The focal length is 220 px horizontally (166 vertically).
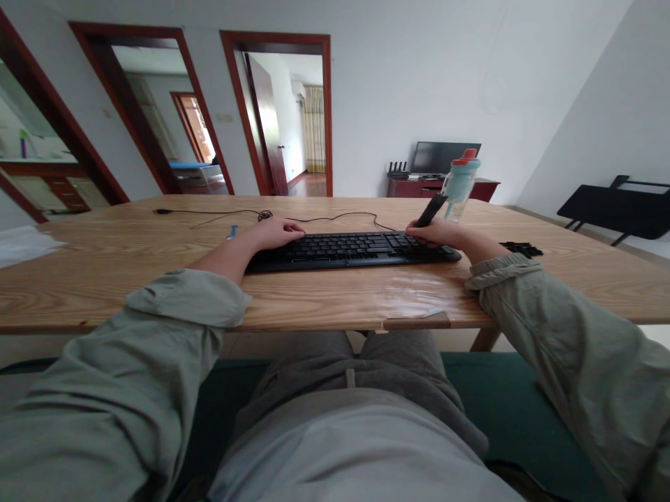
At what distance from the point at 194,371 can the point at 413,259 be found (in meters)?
0.365

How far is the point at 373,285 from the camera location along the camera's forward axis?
1.120 feet

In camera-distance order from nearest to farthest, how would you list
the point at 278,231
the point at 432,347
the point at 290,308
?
the point at 290,308
the point at 278,231
the point at 432,347

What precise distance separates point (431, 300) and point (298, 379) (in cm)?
30.9

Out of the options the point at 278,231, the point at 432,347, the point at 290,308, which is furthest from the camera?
the point at 432,347

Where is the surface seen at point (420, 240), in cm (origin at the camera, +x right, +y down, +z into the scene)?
(17.2, -2.8, 41.8)

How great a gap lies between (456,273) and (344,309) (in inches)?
8.51

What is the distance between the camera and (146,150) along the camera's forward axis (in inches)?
96.22

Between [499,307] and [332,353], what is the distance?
1.227ft

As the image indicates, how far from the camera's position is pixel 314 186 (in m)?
5.569

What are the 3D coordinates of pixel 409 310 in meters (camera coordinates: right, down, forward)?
(0.101, 0.106, 0.286)

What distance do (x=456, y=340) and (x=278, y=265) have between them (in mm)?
721

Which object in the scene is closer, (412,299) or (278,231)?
(412,299)

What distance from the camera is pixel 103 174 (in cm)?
222.5

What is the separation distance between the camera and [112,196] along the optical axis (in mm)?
2329

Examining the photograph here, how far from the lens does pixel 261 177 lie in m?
2.674

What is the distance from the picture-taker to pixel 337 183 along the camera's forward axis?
100.35 inches

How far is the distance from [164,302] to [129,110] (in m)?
3.108

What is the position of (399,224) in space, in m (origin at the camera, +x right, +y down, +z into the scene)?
(0.184, -0.100, 0.599)

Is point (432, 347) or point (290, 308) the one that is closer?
point (290, 308)

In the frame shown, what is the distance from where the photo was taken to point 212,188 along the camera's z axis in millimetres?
5020

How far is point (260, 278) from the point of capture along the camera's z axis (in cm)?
36.5
